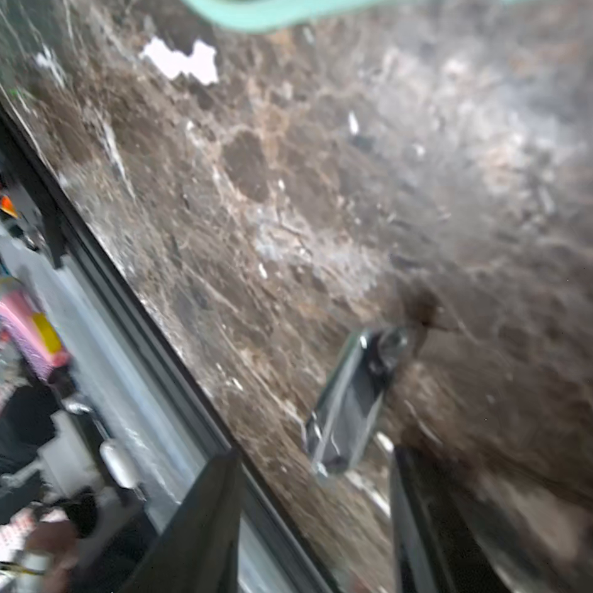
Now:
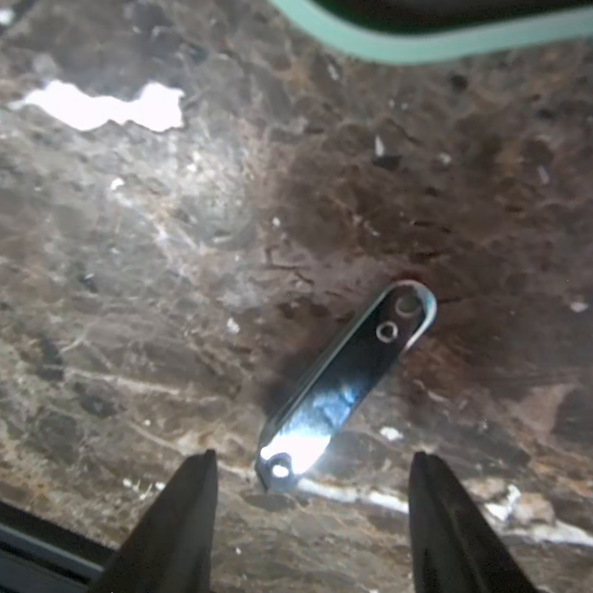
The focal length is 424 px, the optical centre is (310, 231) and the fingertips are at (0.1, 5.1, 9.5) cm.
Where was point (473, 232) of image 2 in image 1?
[455, 251]
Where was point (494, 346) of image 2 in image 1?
[489, 409]
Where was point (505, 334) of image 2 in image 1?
[503, 399]
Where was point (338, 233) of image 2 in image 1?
[326, 210]
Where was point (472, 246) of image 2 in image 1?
[455, 270]
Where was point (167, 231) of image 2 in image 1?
[218, 173]
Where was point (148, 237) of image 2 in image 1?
[208, 174]
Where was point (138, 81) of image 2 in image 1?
[191, 39]
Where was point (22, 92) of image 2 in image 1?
[142, 45]
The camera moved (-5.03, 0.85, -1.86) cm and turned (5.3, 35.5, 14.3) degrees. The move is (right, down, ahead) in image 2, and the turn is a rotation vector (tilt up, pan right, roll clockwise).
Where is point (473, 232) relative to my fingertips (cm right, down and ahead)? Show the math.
Match in image 1: (455, 251)
Lens distortion: small
Without the rotation = (455, 251) rotated by (-5.3, -35.5, -14.3) degrees = (192, 288)
Disparity in x = 192 - 473 = -281 px
Pixels from centre = 192 - 310 = -118 px
Depth = (focal length * move right - pixels from centre * move ahead) / disparity = (424 * (-5.03) - (-118) * (-1.86)) / (-281) = (-2132.72 - 219.48) / (-281) = -2352.2 / (-281) = 8.4 cm
Right of the camera = (x - centre x) * depth / focal length = (473 - 310) * 8.4 / 424 = 3.2 cm
Down from the camera = (y - centre y) * depth / focal length = (232 - 231) * 8.4 / 424 = 0.0 cm
From the fingertips = (right, down, depth) - fingertips = (3.2, 0.0, 8.4) - (0.1, 5.1, 9.5) = (3.1, -5.1, -1.1) cm
Would the fingertips close on that exact spot? no
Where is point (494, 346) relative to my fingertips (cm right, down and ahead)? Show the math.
Match in image 1: (489, 409)
Lens distortion: small
Without the rotation = (489, 409) rotated by (-5.3, -35.5, -14.3) degrees = (261, 424)
Disparity in x = 261 - 494 = -233 px
Pixels from centre = 261 - 310 = -49 px
Depth = (focal length * move right - pixels from centre * move ahead) / disparity = (424 * (-5.03) - (-49) * (-1.86)) / (-233) = (-2132.72 - 91.14) / (-233) = -2223.86 / (-233) = 9.5 cm
Right of the camera: about 4.1 cm
Down from the camera: about 2.4 cm
From the fingertips = (right, down, depth) - fingertips = (4.1, 2.4, 9.5) - (0.1, 5.1, 9.5) = (4.0, -2.7, 0.0) cm
Would the fingertips close on that exact spot? no
